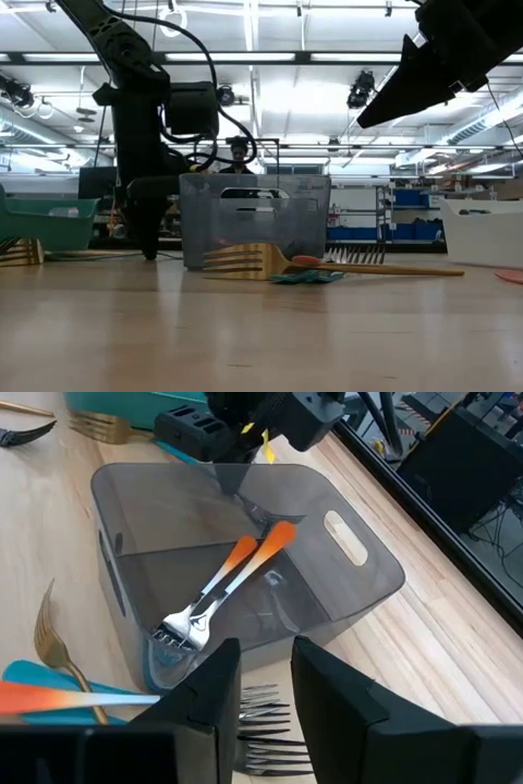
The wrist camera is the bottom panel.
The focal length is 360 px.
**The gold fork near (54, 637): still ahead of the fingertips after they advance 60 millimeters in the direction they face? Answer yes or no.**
Yes

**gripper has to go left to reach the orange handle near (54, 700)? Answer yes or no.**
Yes

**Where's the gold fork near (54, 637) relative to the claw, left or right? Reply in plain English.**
To reach the gold fork near (54, 637), the hand has to go left.

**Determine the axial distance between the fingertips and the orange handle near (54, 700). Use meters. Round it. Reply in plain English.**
Depth-wise, along the approach, the orange handle near (54, 700) lies in front of the fingers by 0.07 meters.

